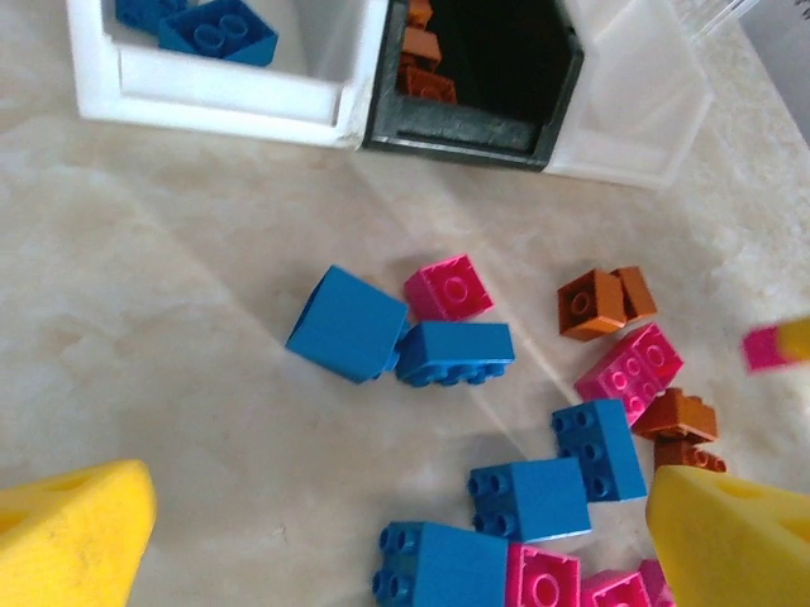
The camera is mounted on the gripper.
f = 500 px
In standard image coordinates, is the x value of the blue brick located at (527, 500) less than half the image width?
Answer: No.
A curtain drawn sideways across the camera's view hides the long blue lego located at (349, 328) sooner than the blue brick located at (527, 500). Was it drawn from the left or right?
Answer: Left.
